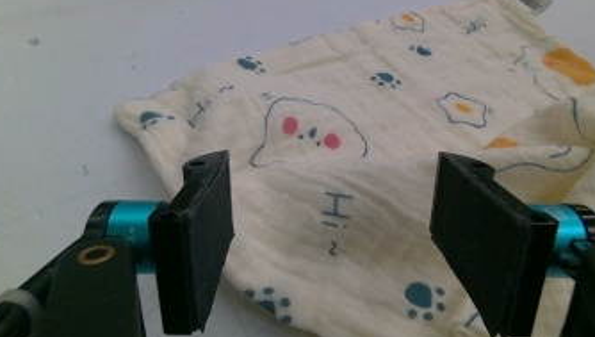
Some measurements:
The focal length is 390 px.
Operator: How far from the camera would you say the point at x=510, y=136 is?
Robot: Roughly 0.198 m.
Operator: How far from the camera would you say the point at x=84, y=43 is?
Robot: Roughly 0.216 m.
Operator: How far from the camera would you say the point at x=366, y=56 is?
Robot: Roughly 0.244 m.
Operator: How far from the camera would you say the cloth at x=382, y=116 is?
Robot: Roughly 0.209 m.
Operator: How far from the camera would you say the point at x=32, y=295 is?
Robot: Roughly 0.063 m.
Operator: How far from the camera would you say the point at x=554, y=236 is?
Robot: Roughly 0.070 m.
